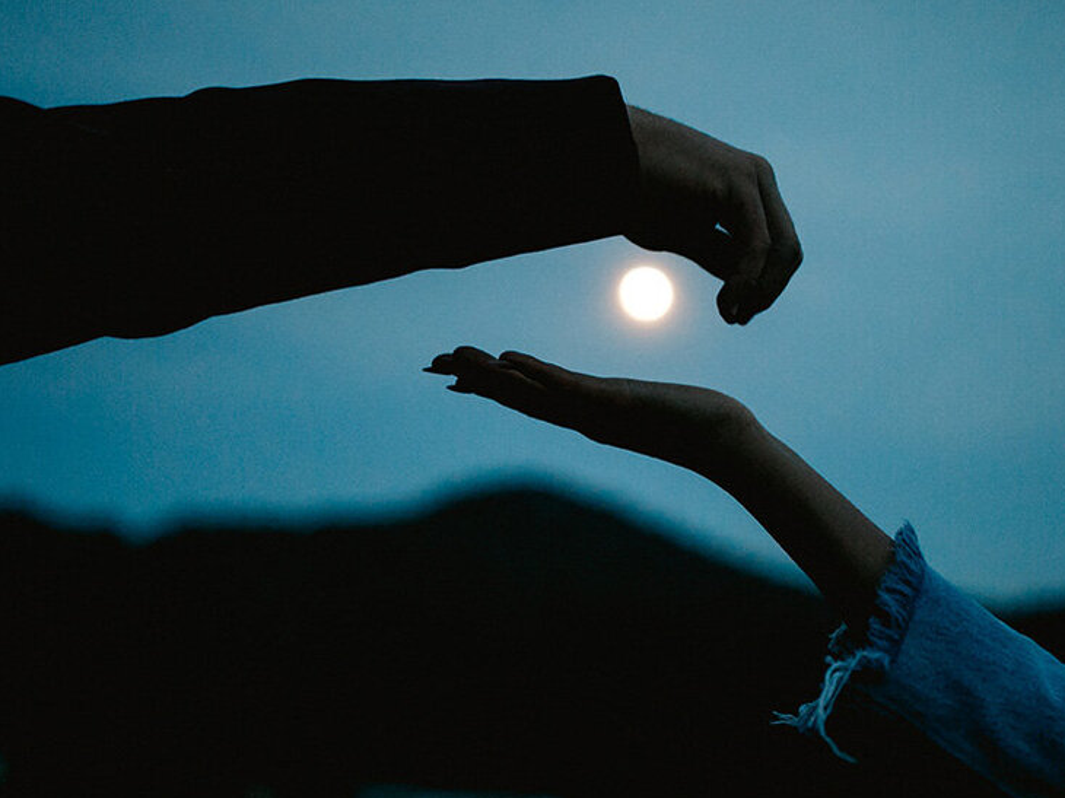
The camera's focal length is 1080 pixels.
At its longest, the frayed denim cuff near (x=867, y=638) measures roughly 115 mm.
